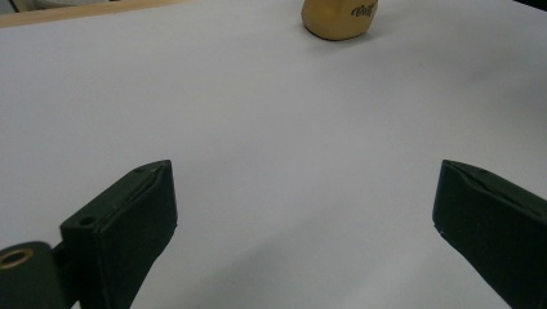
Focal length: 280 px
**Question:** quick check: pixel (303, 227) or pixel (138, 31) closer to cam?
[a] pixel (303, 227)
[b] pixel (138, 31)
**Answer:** a

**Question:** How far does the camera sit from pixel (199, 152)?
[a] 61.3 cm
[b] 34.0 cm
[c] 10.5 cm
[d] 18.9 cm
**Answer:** d

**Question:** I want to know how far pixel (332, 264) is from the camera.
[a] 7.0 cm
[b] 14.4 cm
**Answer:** b

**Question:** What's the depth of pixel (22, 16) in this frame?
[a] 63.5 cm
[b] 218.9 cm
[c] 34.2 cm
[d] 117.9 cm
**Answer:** c

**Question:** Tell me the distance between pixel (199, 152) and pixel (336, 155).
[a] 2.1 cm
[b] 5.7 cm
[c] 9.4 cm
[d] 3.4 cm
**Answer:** c

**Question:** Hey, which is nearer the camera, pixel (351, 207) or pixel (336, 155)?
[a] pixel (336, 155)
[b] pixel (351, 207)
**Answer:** b

